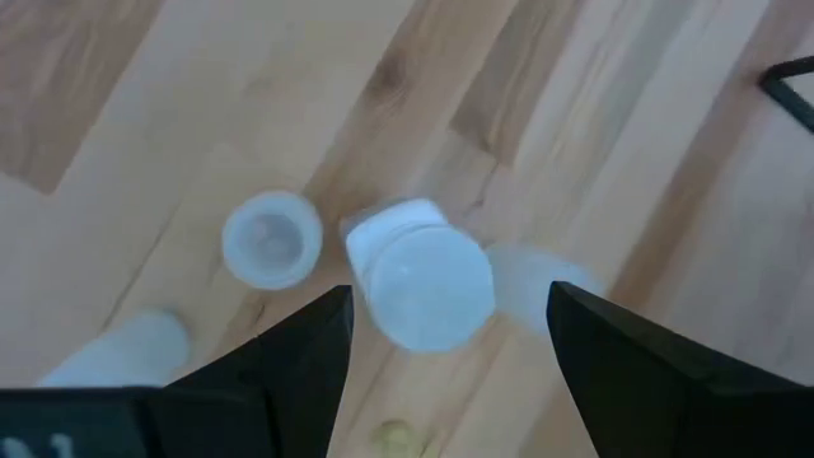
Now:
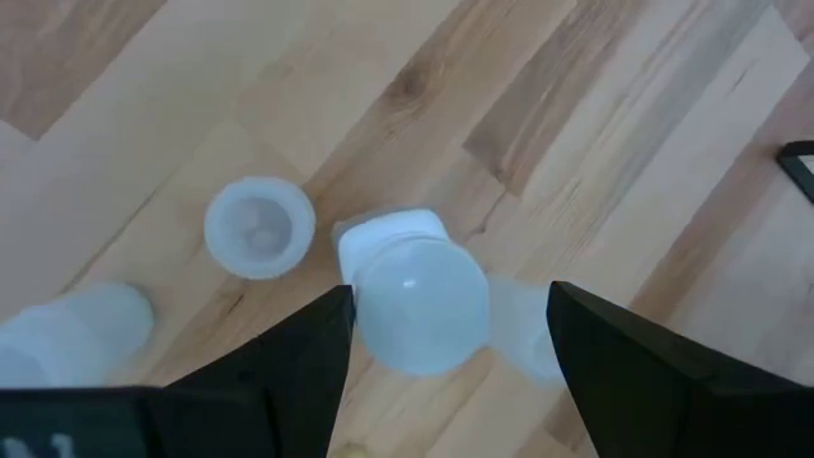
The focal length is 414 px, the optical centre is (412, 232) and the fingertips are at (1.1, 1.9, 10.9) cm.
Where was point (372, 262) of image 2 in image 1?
[382, 258]
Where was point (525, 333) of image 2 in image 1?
[536, 297]
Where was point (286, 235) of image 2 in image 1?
[298, 245]
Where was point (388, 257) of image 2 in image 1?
[397, 252]
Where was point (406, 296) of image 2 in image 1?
[413, 283]
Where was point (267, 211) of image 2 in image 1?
[275, 224]
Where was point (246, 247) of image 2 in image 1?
[262, 260]
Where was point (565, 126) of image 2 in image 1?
[545, 90]
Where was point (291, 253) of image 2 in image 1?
[305, 260]
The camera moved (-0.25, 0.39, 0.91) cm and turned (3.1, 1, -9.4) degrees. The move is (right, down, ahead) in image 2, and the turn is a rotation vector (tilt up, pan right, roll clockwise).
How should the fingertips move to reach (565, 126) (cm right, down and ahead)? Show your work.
Match in image 1: (545, 90)
Lens distortion: small
With the camera's turn undone = (545, 90) rotated by (-3.1, -1, 9.4) degrees = (554, 138)
Parallax in y = 138 - 126 = 12 px
Pixels from centre = 138 - 232 = -94 px
Depth = (focal length * move down - pixels from centre * move ahead) / parallax = (414 * 0.39 - (-94) * 0.91) / 12 = (161.46 - (-85.54)) / 12 = 247 / 12 = 20.6 cm
Right of the camera = (x - centre x) * depth / focal length = (565 - 412) * 20.6 / 414 = 7.6 cm
Down from the camera = (y - centre y) * depth / focal length = (126 - 232) * 20.6 / 414 = -5.3 cm
From the fingertips = (right, down, depth) - fingertips = (7.6, -5.3, 20.6) - (1.1, 1.9, 10.9) = (6.5, -7.2, 9.7) cm
Would the fingertips close on that exact spot? no
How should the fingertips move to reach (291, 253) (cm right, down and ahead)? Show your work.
Match in image 1: (305, 260)
Lens distortion: small
With the camera's turn undone = (305, 260) rotated by (-3.1, -1, 9.4) degrees = (292, 264)
Parallax in y = 264 - 253 = 11 px
Pixels from centre = 264 - 232 = 32 px
Depth = (focal length * move down - pixels from centre * move ahead) / parallax = (414 * 0.39 - 32 * 0.91) / 11 = (161.46 - 29.12) / 11 = 132.34 / 11 = 12.0 cm
Right of the camera = (x - centre x) * depth / focal length = (291 - 412) * 12.0 / 414 = -3.5 cm
Down from the camera = (y - centre y) * depth / focal length = (253 - 232) * 12.0 / 414 = 0.6 cm
From the fingertips = (right, down, depth) - fingertips = (-3.5, 0.6, 12.0) - (1.1, 1.9, 10.9) = (-4.6, -1.3, 1.1) cm
Would the fingertips close on that exact spot? maybe
